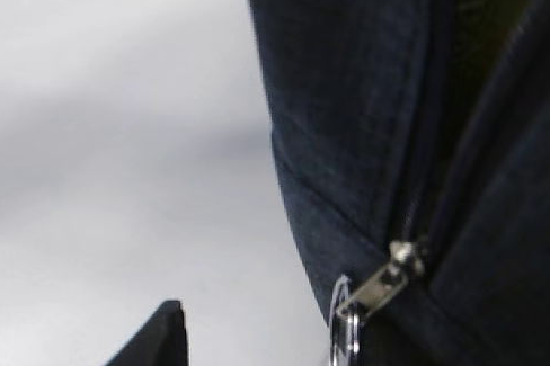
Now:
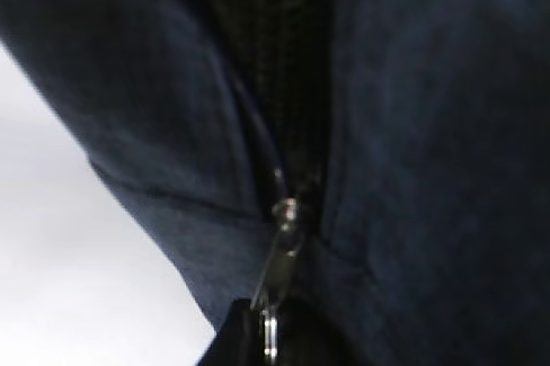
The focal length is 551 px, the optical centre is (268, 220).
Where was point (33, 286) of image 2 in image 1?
[162, 272]
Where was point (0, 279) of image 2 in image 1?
[132, 265]
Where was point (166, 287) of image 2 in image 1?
[287, 279]
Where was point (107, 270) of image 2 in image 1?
[231, 261]
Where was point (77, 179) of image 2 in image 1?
[197, 178]
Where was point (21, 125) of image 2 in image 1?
[143, 128]
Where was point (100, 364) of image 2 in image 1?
[230, 345]
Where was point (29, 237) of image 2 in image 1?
[157, 228]
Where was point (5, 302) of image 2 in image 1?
[137, 285]
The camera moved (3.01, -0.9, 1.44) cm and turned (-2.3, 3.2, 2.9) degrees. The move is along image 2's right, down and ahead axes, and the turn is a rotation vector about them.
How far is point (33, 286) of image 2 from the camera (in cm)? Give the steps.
Match in image 1: (162, 272)
Lens distortion: small
Without the rotation = (162, 272) rotated by (2.3, -3.2, -2.9) degrees = (132, 256)
Disparity in x = 132 - 33 = 99 px
Pixels from centre = 132 - 268 = -136 px
Depth = (focal length * move right - pixels from centre * move ahead) / disparity = (551 * 3.01 - (-136) * 1.44) / 99 = (1658.51 - (-195.84)) / 99 = 1854.35 / 99 = 18.7 cm
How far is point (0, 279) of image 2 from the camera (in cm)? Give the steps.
Match in image 1: (132, 265)
Lens distortion: small
Without the rotation = (132, 265) rotated by (2.3, -3.2, -2.9) degrees = (101, 251)
Disparity in x = 101 - 0 = 101 px
Pixels from centre = 101 - 268 = -167 px
Depth = (focal length * move right - pixels from centre * move ahead) / disparity = (551 * 3.01 - (-167) * 1.44) / 101 = (1658.51 - (-240.48)) / 101 = 1898.99 / 101 = 18.8 cm
